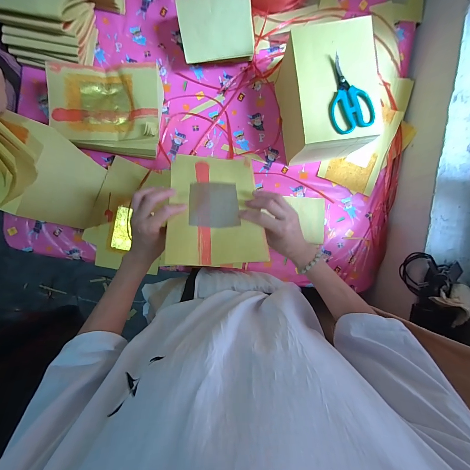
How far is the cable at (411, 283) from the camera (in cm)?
53.5
